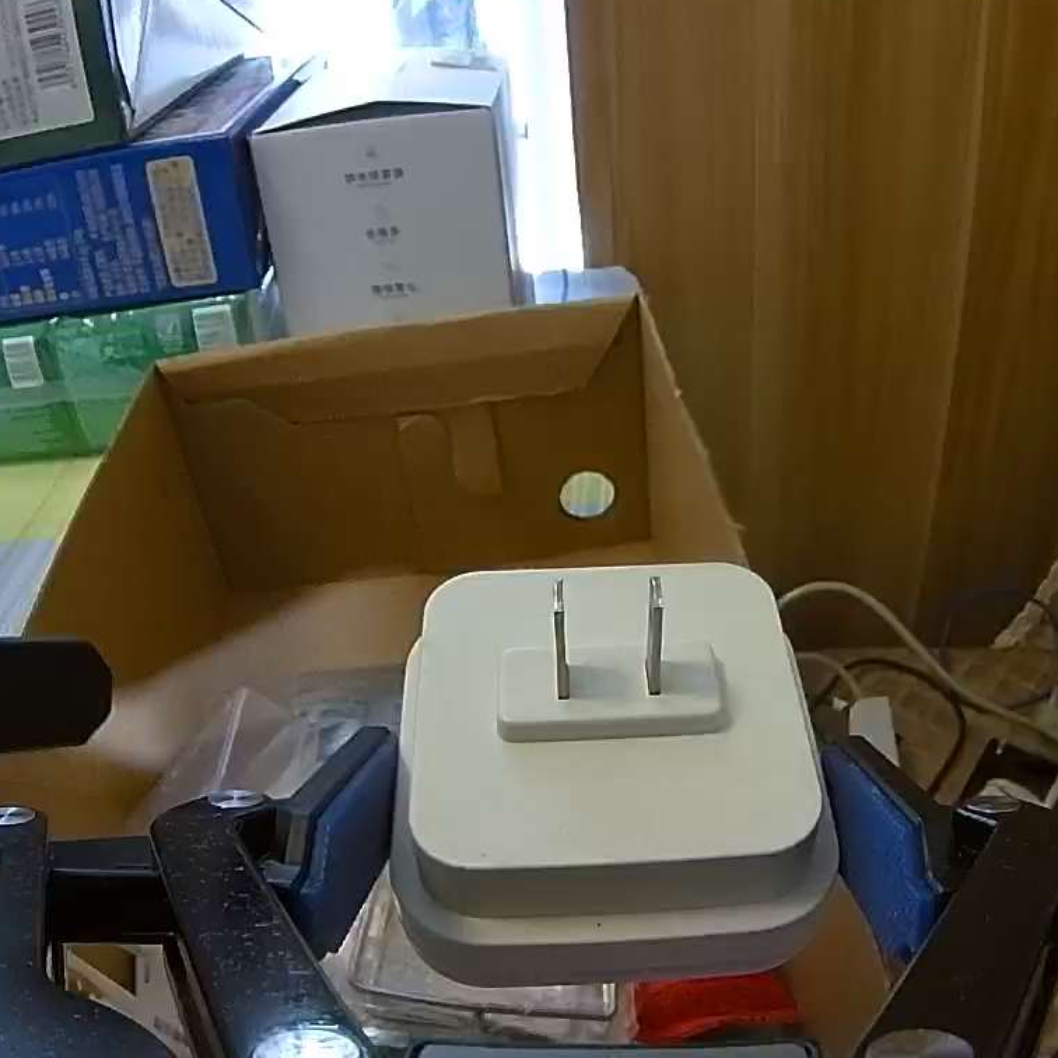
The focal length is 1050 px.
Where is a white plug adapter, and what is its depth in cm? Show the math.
Pixel: (609, 770)
Edge pixels: (398, 785), (820, 765)
Size in pixels = √((820 − 398)² + (785 − 765)²) = 422 px
Actual size ≈ 4.9 cm
Depth = focal length × actual size / size in pixels = 1050 × 4.9 / 422 = 12.2 cm
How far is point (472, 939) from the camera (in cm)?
10.9
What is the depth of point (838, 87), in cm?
68.0
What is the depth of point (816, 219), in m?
0.74
